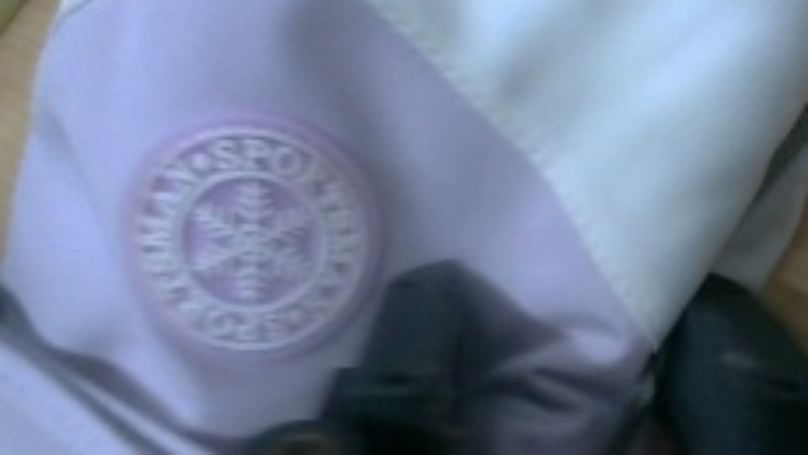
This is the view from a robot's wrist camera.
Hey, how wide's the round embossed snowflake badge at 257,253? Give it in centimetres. Roughly 2.7 centimetres.
